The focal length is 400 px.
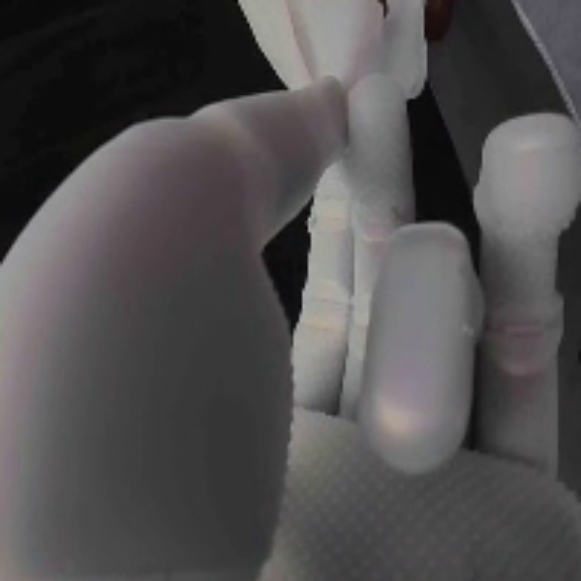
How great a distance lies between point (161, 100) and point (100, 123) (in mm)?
157

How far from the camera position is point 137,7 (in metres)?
0.85

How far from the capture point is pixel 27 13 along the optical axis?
95.4cm

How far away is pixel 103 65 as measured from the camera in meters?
0.83

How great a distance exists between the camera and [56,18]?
0.91 metres

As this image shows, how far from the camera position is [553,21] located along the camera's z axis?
0.545 ft

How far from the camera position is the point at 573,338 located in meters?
0.22

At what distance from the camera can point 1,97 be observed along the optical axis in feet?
2.90

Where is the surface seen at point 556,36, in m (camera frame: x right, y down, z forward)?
(0.148, -0.104, 0.168)

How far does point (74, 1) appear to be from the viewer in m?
0.92

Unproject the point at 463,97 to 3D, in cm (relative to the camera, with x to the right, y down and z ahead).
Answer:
(15.1, -12.9, 30.5)

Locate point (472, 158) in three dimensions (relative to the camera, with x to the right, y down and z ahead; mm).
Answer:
(161, -89, 318)

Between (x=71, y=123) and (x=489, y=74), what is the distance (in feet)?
2.91

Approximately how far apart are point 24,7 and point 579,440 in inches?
60.60

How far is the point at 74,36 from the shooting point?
0.88m

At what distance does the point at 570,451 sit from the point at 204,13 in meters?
0.93
